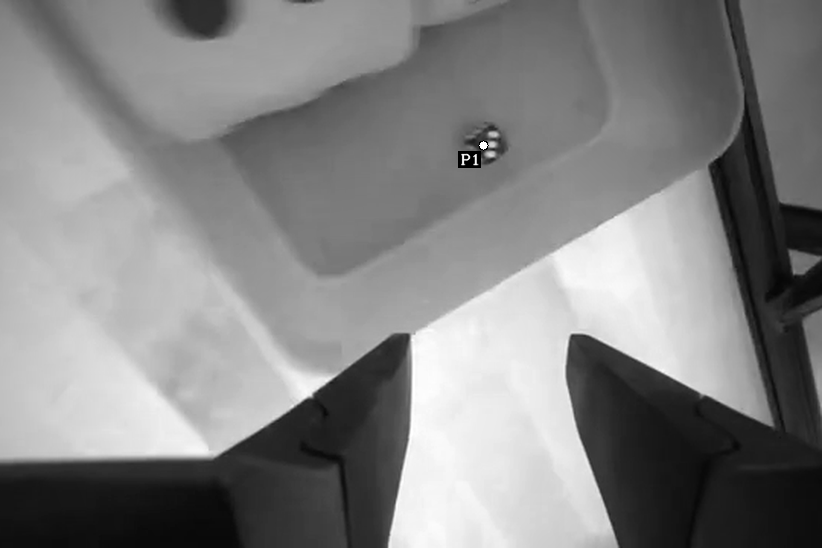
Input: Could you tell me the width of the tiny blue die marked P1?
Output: The real-world width of the tiny blue die marked P1 is close to 0.7 inches.
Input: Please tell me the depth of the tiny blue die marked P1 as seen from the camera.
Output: The distance between the camera and the tiny blue die marked P1 comes out to 8.7 inches.
